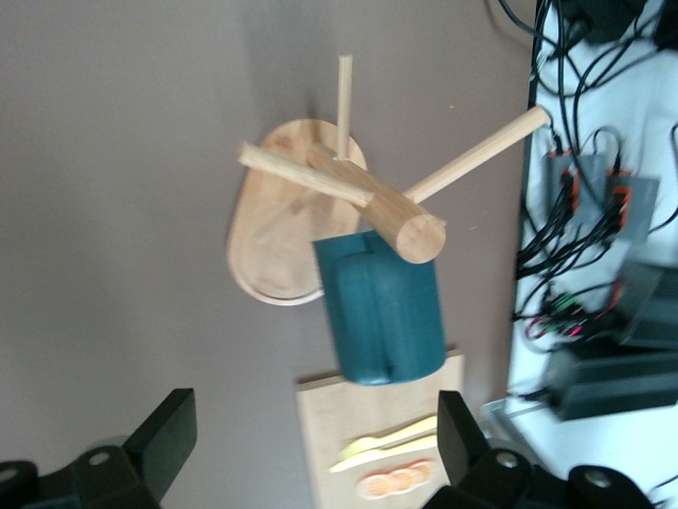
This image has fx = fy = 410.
How far ahead of the fingertips is the cutting board seen at column 340, row 410, measured along the gripper's pointing direction?

39.8 centimetres.

How much do the fingers need to go left or right to get in line with the cutting board seen at column 340, row 410?

Right by 0.7 centimetres.

